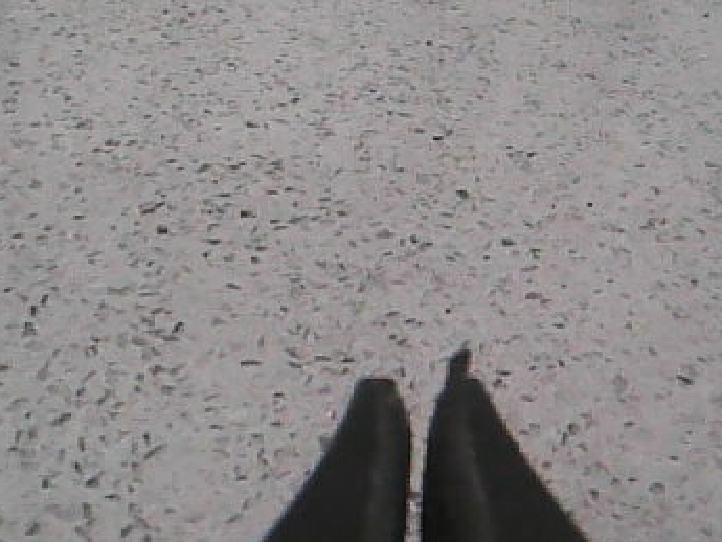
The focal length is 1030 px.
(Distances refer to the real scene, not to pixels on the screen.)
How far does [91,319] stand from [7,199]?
4.1 centimetres

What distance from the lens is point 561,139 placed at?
25.4 cm

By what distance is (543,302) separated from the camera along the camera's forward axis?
20.7 centimetres

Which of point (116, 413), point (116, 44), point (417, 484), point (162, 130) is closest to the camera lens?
point (417, 484)

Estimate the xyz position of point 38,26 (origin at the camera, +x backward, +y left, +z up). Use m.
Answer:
(-0.271, 0.084, 0.064)

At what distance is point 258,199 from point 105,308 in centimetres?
4.3

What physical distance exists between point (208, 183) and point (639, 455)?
0.107 metres

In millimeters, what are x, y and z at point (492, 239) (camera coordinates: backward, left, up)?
(-221, -28, 7)

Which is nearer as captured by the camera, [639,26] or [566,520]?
[566,520]

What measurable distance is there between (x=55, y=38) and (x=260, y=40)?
5.2cm

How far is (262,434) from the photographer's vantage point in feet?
0.579

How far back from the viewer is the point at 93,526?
0.530 feet

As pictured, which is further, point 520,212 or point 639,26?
point 639,26

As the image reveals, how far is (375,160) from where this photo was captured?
9.41 inches

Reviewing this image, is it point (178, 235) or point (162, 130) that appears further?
point (162, 130)

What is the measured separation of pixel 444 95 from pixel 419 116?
0.013 meters

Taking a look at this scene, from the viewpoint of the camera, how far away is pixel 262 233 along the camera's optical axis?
0.215m

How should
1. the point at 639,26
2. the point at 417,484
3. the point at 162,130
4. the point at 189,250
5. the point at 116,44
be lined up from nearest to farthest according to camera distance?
the point at 417,484 < the point at 189,250 < the point at 162,130 < the point at 116,44 < the point at 639,26

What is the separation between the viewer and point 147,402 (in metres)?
0.179

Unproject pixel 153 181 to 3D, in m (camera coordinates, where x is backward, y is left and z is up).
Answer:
(-0.225, 0.045, 0.020)

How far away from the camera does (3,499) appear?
0.536 feet

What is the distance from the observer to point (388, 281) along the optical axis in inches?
8.17

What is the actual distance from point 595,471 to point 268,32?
15.8cm
